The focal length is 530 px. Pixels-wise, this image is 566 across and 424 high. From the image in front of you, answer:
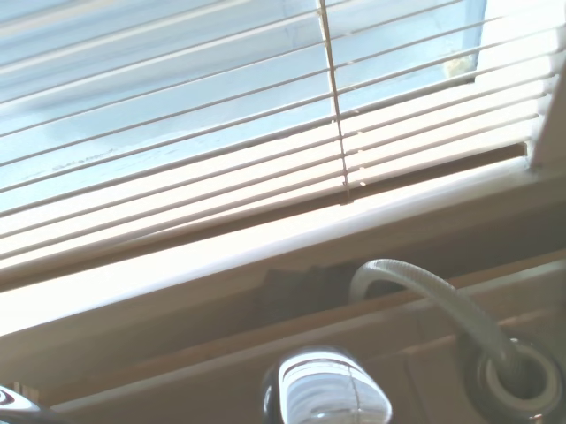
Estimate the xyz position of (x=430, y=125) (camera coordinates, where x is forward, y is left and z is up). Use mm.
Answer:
(370, -97, 62)

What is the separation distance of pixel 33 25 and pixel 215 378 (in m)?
0.206

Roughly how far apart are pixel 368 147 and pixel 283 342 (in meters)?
0.151

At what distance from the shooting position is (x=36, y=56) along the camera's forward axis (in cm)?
27.4

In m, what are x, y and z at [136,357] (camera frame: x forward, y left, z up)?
(0.479, 0.138, -0.128)

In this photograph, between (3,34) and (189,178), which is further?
(189,178)

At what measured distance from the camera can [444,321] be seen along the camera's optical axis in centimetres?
29.3

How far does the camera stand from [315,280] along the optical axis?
1.494 ft

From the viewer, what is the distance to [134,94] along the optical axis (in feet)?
0.996

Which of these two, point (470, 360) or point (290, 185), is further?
point (290, 185)

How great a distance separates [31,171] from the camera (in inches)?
13.14

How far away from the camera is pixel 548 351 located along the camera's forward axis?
0.272 metres

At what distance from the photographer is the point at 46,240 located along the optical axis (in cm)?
37.7

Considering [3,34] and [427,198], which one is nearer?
[3,34]

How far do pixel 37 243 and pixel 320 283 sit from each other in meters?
0.223

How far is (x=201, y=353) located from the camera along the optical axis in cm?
31.9

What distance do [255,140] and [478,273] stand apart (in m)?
0.164

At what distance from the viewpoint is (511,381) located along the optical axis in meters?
0.261

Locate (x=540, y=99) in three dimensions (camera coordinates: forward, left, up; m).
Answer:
(0.381, -0.178, 0.082)

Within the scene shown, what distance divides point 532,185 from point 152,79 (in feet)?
1.006
